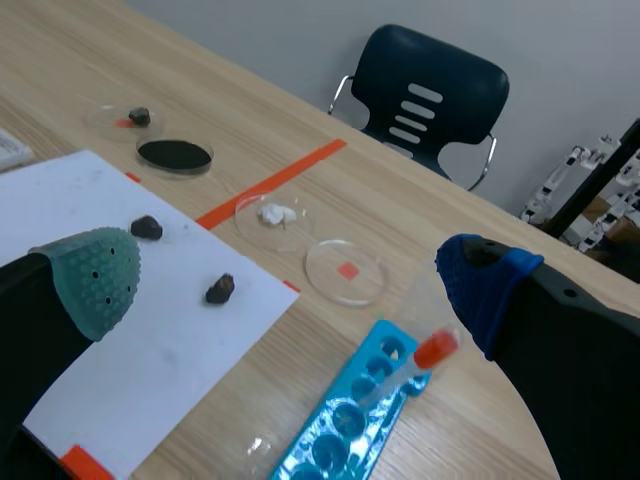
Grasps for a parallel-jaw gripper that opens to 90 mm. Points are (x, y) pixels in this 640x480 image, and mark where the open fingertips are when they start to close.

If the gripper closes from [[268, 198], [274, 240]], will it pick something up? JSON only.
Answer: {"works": true}

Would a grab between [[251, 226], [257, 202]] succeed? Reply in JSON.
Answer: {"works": false, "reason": "slips"}

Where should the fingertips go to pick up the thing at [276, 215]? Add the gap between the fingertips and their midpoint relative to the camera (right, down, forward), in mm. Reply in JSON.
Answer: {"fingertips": [[256, 218], [297, 215]], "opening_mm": 50, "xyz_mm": [-55, -24, 444]}

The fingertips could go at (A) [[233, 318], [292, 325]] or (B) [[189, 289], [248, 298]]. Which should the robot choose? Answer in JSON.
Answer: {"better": "B", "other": "misses"}

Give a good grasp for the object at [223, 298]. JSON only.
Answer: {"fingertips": [[195, 289], [243, 296]]}

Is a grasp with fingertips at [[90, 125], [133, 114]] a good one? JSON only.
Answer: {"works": false, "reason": "slips"}

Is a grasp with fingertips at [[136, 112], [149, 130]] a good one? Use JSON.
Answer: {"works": true}

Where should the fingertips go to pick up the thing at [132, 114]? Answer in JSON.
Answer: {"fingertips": [[112, 121], [165, 121]]}

